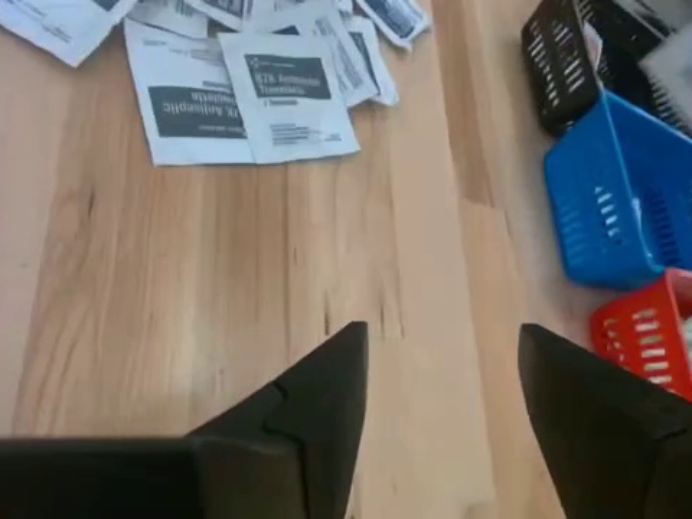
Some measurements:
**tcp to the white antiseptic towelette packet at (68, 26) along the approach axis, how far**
around 0.080 m

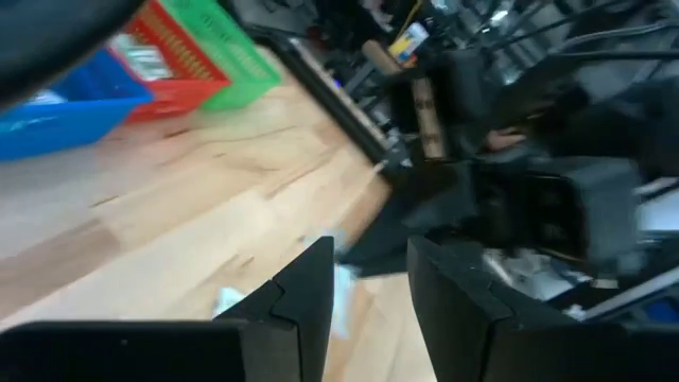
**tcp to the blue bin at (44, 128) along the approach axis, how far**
around 0.095 m

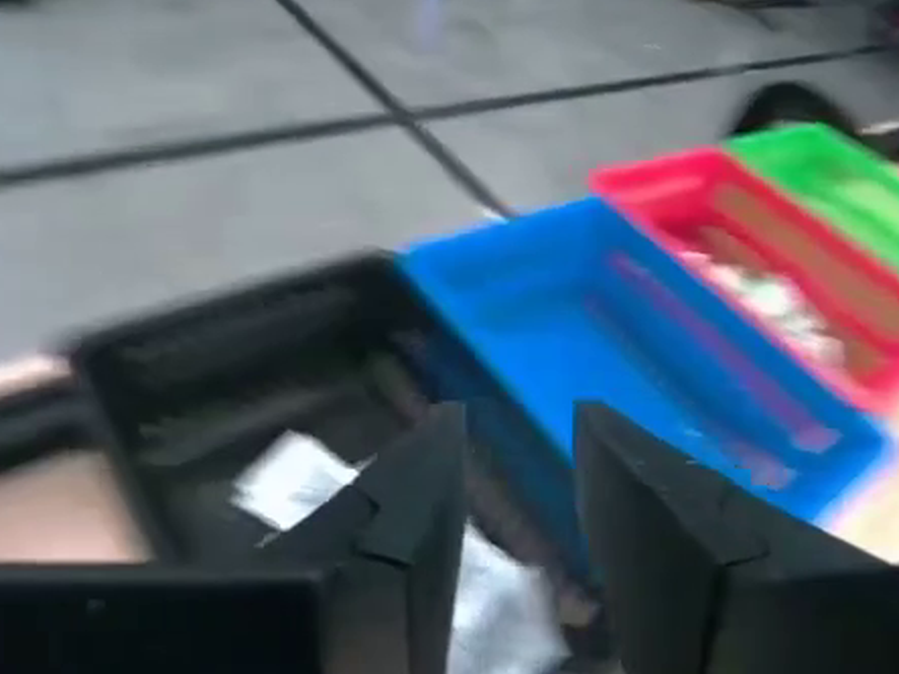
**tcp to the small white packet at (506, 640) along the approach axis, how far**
around 0.055 m

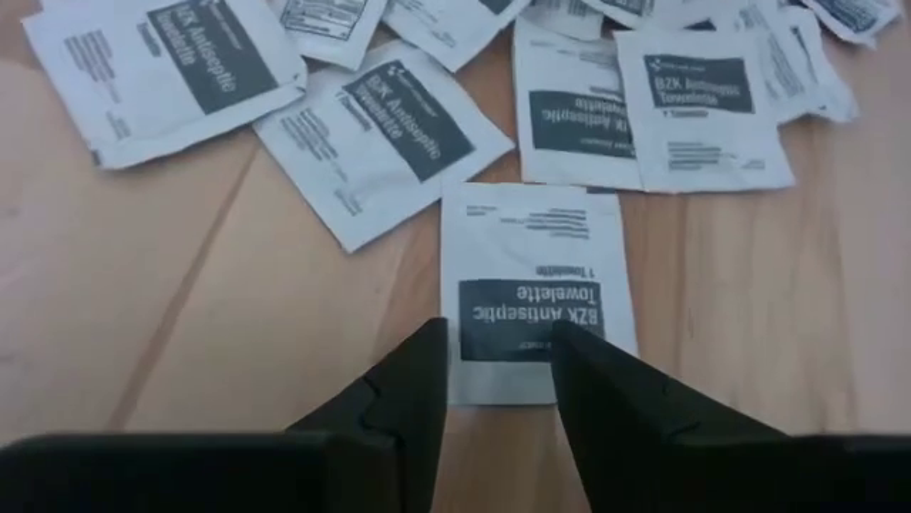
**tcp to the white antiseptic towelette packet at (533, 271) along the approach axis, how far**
around 0.016 m

